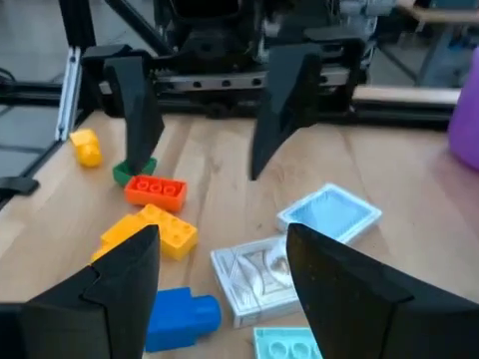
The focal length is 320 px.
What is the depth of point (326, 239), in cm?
9.1
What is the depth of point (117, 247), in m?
0.085
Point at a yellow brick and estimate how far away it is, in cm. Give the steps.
Pixel: (180, 233)
Edge pixels: (145, 206), (189, 250)
Size in pixels = sqrt((189 - 145)**2 + (250 - 206)**2) = 62 px
Physical size ~ 6.5 cm
Distance = focal length * physical size / size in pixels = 320 * 6.5 / 62 = 33.5 cm
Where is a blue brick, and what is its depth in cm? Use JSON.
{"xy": [186, 314], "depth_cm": 23.0}
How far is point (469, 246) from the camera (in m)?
0.314
